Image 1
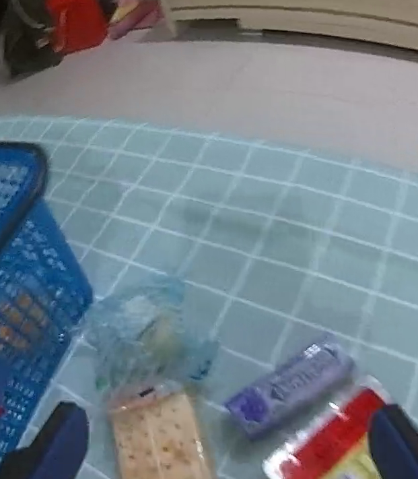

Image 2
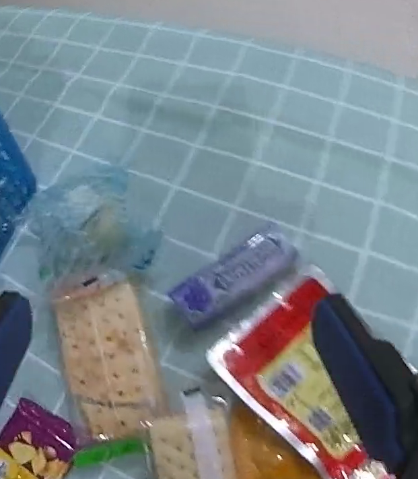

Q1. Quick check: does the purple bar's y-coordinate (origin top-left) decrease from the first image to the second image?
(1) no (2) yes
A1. (2)

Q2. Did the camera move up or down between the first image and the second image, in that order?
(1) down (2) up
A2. (1)

